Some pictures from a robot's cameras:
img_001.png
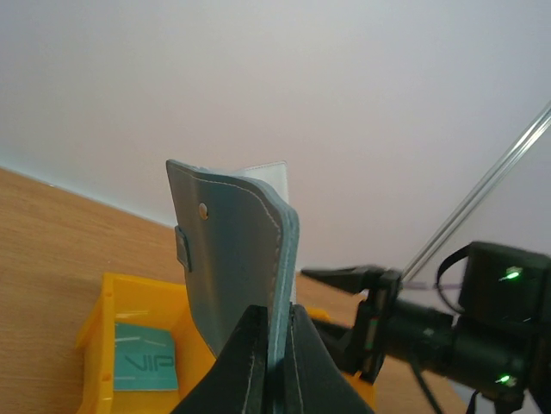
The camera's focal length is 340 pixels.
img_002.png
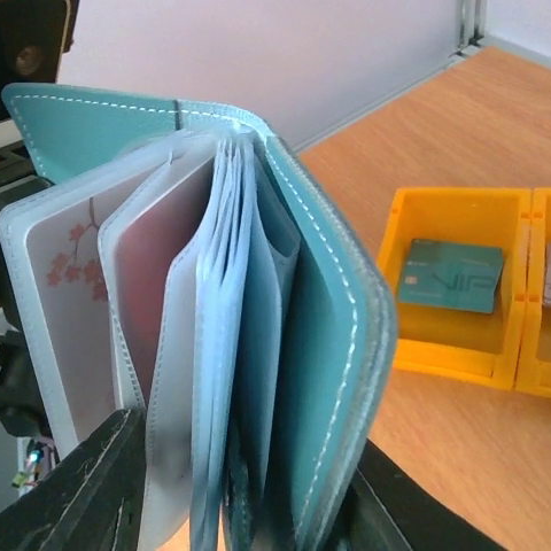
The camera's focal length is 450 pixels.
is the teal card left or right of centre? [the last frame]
right

